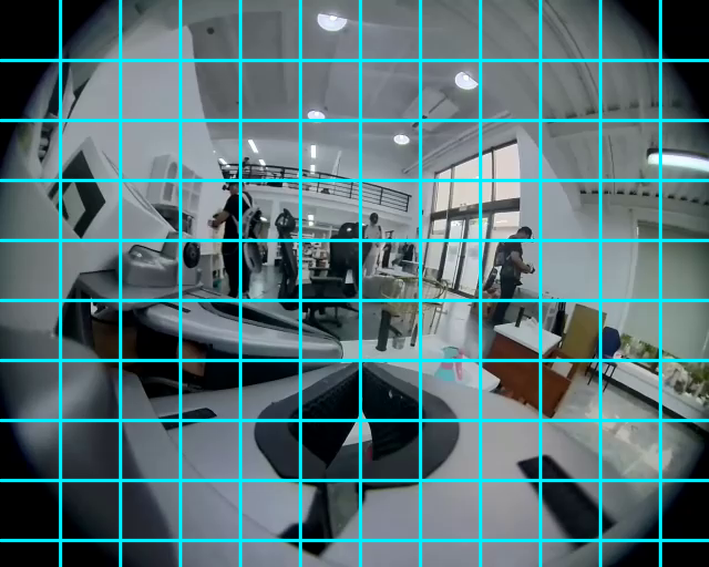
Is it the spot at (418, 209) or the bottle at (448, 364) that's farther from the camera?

spot at (418, 209)

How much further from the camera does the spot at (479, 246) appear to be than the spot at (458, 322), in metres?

1.29

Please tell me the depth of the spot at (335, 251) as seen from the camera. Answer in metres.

1.69

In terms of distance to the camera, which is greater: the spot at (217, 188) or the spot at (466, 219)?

spot at (466, 219)

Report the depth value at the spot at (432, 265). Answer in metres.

5.33

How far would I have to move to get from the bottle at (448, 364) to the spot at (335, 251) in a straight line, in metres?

1.51

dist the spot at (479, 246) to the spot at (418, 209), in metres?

2.95

